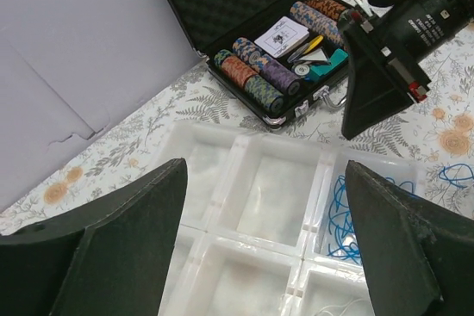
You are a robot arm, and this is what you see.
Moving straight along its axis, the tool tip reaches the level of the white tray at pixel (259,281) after 45 millimeters.
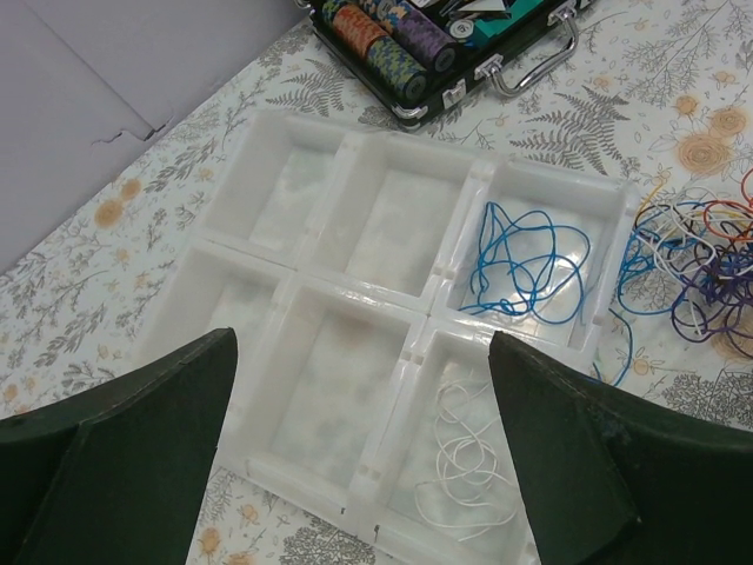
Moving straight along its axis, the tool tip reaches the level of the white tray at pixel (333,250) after 217 millimeters.
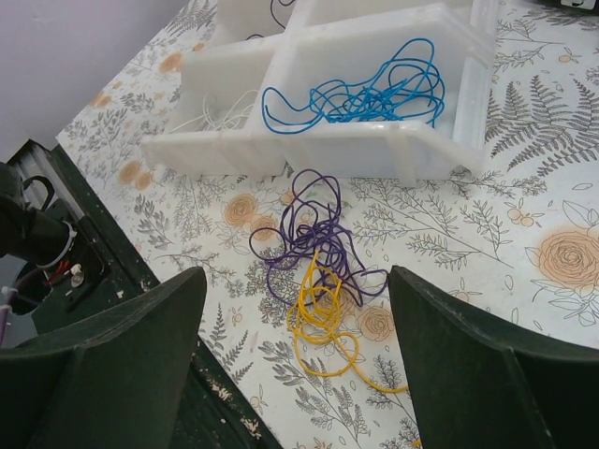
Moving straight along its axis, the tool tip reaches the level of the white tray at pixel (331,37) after 266 millimeters.
